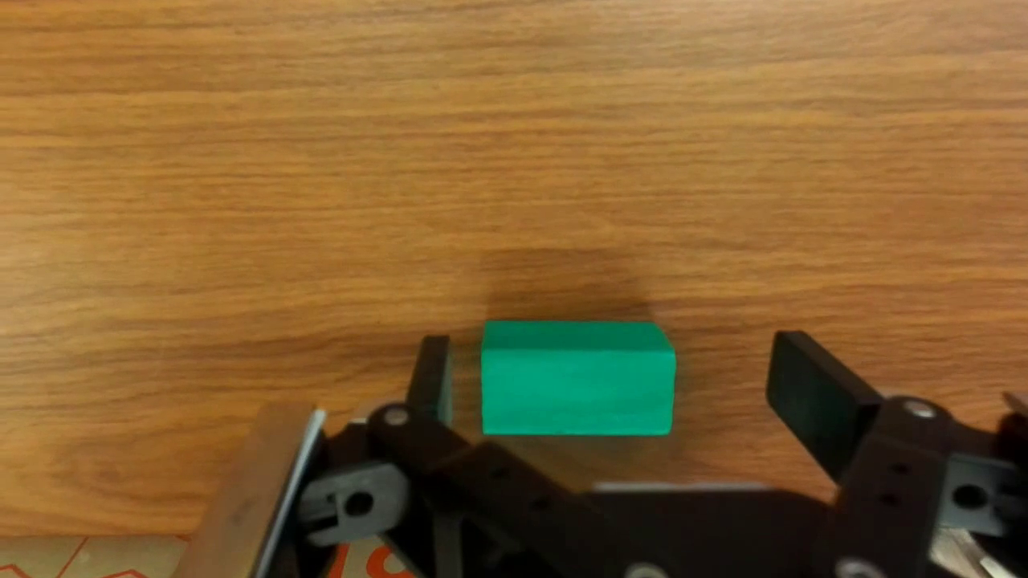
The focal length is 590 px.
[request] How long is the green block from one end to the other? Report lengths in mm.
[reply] 60
